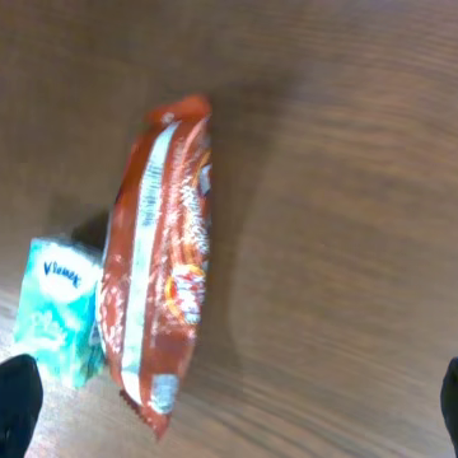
Depth of the pale green packet from the viewer? Give it in centimeters. Leave out the unit. -> 22.8
how long the pale green packet in real life
Give it in centimeters. Leave out the unit. -> 7.9
